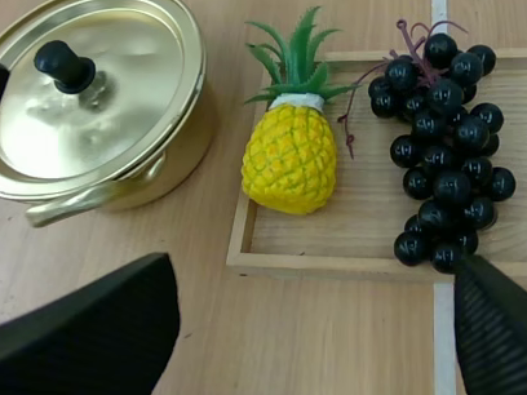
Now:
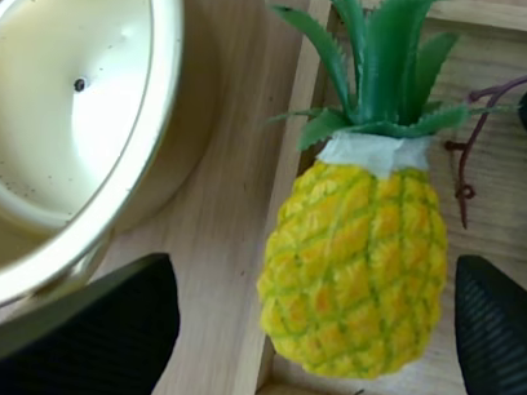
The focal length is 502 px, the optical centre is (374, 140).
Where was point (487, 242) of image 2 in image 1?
[365, 164]
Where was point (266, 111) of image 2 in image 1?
[243, 126]
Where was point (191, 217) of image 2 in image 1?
[200, 187]
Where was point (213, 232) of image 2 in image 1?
[213, 193]
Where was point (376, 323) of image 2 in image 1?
[298, 160]
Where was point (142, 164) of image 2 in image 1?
[188, 111]
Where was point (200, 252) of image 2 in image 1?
[205, 205]
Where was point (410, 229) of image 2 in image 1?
[312, 126]
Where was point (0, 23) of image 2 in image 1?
hidden
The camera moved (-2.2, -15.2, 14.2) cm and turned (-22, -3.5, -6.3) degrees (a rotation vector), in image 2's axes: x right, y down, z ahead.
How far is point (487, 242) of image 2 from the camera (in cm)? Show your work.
Match in image 1: (365, 164)
Lens distortion: small
Without the rotation = (365, 164) rotated by (22, 3.5, 6.3) degrees = (405, -35)
Disparity in y = -35 - 242 = -277 px
Pixels from centre = -35 - 140 = -175 px
Depth = (focal length * move down - pixels from centre * move ahead) / disparity = (502 * (-15.2) - (-175) * 14.2) / (-277) = (-7630.4 - (-2485)) / (-277) = -5145.4 / (-277) = 18.6 cm
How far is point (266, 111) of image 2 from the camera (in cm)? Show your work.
Match in image 1: (243, 126)
Lens distortion: small
Without the rotation = (243, 126) rotated by (22, 3.5, 6.3) degrees = (278, -92)
Disparity in y = -92 - 111 = -203 px
Pixels from centre = -92 - 140 = -232 px
Depth = (focal length * move down - pixels from centre * move ahead) / disparity = (502 * (-15.2) - (-232) * 14.2) / (-203) = (-7630.4 - (-3294.4)) / (-203) = -4336 / (-203) = 21.4 cm
